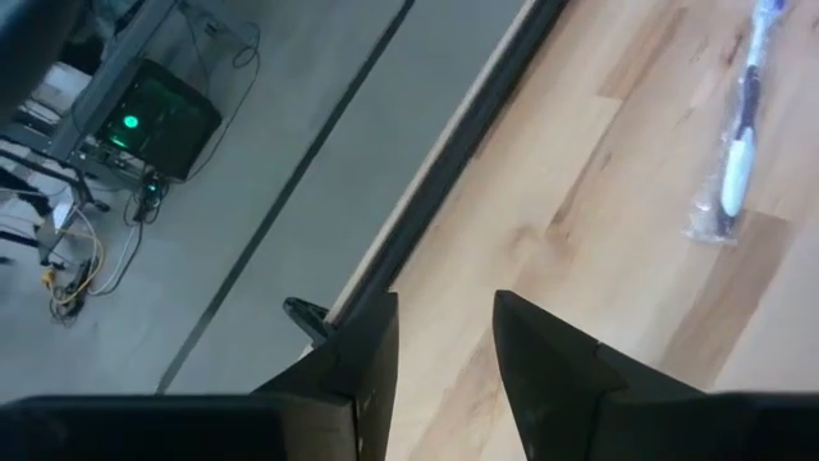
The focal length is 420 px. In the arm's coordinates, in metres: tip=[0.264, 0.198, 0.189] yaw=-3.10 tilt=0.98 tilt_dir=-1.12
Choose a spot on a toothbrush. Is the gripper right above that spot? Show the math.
Toothbrush: at (732, 191)
Going straight down, the gripper lands at: (593, 398)
Error right in the picture ≈ 0.108 m
Error up in the picture ≈ 0.112 m
Picture right, in the arm's axes = (cos(yaw), sin(yaw)) = (cos(-3.10), sin(-3.10)) = (-0.999, -0.042)
Picture up, in the arm's axes = (-sin(yaw), cos(yaw)) = (0.042, -0.999)
Move = error right * picture right + error up * picture up = 0.108 * (-0.999, -0.042) + 0.112 * (0.042, -0.999) = (-0.103, -0.116) m
New position = tip + move = (0.264, 0.198) + (-0.103, -0.116) = (0.161, 0.082) m
Length of the move = sqrt((-0.103)^2 + (-0.116)^2) = 0.155 m
Lined up (within 0.02 m)? 0.155 >= 0.02, so no
